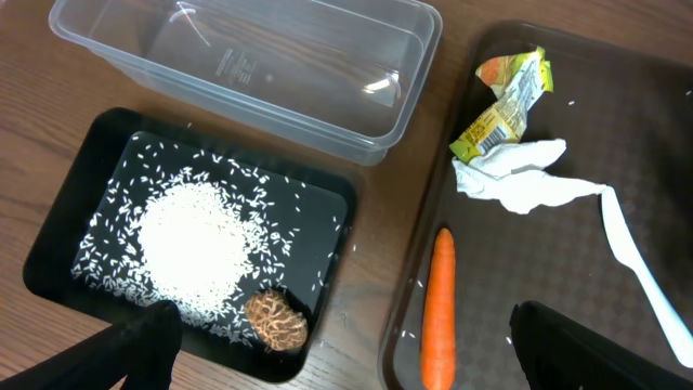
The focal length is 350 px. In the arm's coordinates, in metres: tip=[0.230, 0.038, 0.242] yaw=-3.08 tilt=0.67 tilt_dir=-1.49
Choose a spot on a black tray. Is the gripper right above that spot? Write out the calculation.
Black tray: pixel (44, 238)
Spot straight below the gripper: (351, 284)
Error right in the picture ~ -0.289 m
Error up in the picture ~ 0.039 m
Picture right, in the arm's axes = (cos(yaw), sin(yaw)) = (cos(-3.08), sin(-3.08)) = (-0.998, -0.062)
Picture up, in the arm's axes = (-sin(yaw), cos(yaw)) = (0.062, -0.998)
Move = error right * picture right + error up * picture up = -0.289 * (-0.998, -0.062) + 0.039 * (0.062, -0.998) = (0.291, -0.021) m
Target = tip + move = (0.230, 0.038) + (0.291, -0.021) = (0.521, 0.017) m
Distance to move = sqrt(0.291**2 + (-0.021)**2) = 0.292 m
Lined up (within 0.02 m)? 0.292 >= 0.02, so no
